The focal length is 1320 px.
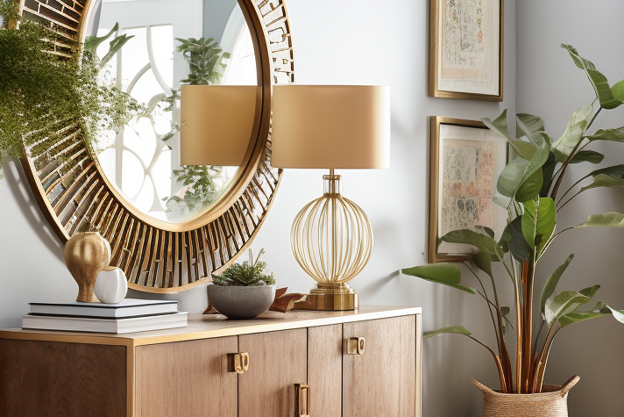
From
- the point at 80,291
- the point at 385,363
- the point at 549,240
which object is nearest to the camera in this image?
the point at 80,291

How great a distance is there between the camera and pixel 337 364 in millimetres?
4083

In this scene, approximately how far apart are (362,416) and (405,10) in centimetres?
194

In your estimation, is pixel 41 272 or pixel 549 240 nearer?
pixel 41 272

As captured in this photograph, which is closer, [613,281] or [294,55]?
[294,55]

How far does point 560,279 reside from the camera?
5.94 meters

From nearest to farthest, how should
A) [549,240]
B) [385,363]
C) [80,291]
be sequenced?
1. [80,291]
2. [385,363]
3. [549,240]

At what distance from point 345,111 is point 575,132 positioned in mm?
1555

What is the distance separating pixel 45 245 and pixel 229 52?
0.99 m

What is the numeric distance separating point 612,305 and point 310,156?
6.97 ft

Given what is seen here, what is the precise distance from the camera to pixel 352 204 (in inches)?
177

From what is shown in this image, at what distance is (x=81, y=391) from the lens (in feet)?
11.2

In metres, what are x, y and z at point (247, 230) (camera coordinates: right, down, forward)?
(-0.22, 0.07, 4.49)

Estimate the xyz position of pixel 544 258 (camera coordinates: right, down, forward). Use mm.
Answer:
(1067, 228, 6006)

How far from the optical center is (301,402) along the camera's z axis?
3896 mm

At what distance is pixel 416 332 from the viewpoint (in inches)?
176

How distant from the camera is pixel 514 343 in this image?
6.00 metres

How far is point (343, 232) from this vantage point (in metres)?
4.75

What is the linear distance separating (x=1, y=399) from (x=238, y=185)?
1.21 meters

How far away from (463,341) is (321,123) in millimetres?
1816

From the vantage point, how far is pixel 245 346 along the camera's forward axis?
3713 mm

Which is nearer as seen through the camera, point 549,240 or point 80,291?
point 80,291

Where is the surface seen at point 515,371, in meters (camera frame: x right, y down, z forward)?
(0.89, 0.72, 5.73)
